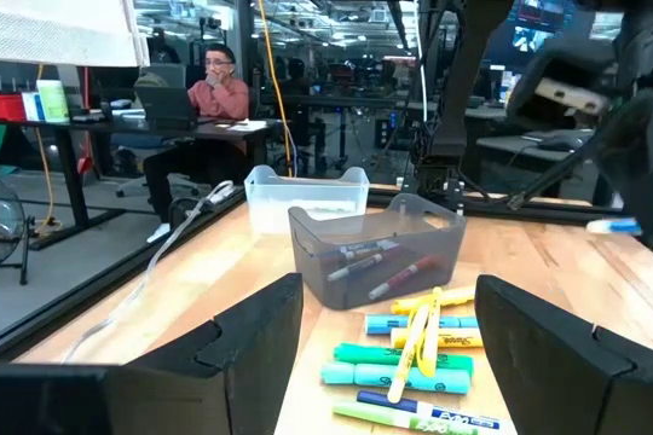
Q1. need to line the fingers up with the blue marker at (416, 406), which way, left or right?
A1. right

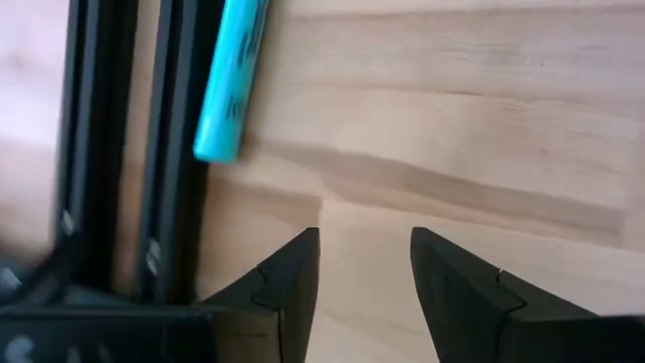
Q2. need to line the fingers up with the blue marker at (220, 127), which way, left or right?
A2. left

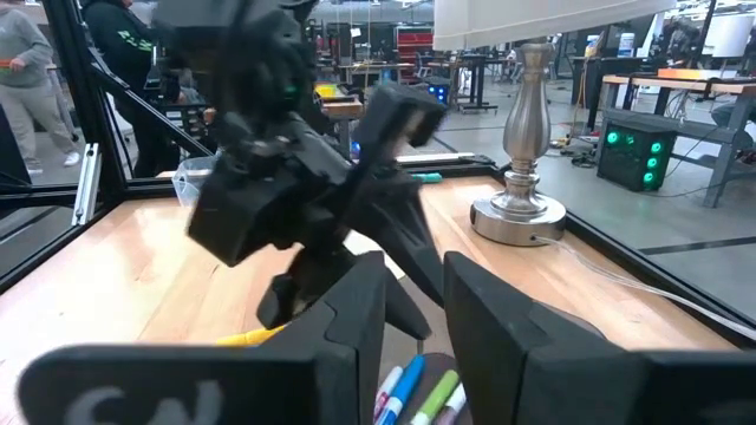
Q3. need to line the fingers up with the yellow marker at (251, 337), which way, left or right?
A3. left

